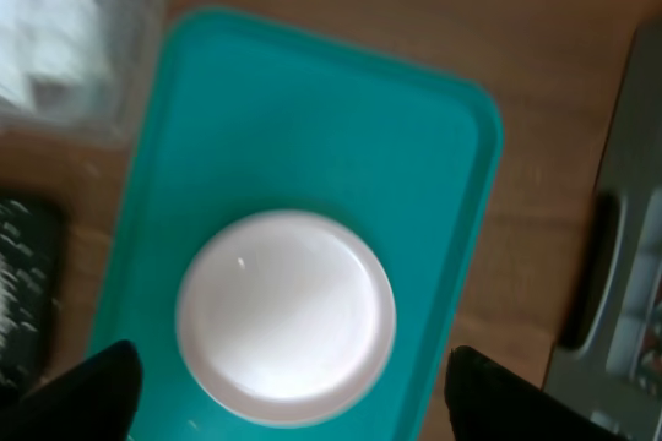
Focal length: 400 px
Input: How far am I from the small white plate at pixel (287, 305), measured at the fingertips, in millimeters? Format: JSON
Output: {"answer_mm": 266}
